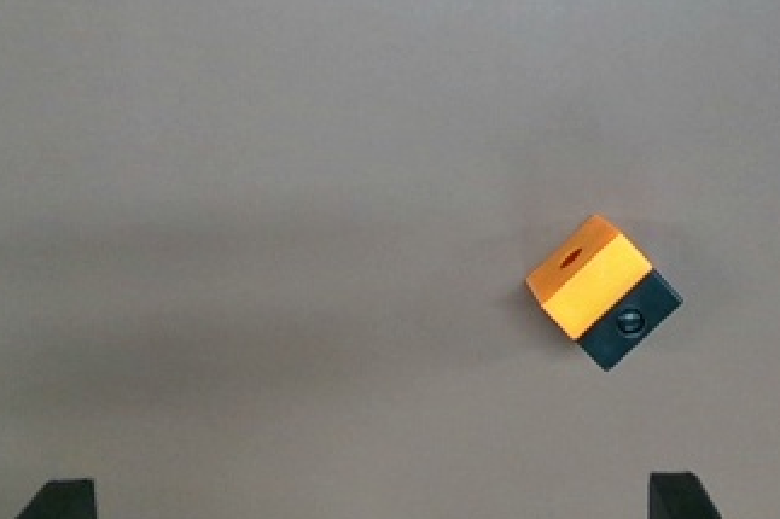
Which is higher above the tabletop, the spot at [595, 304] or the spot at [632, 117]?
the spot at [595, 304]
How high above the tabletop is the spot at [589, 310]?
75 mm
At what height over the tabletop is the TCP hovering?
506 mm
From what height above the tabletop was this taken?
662 mm
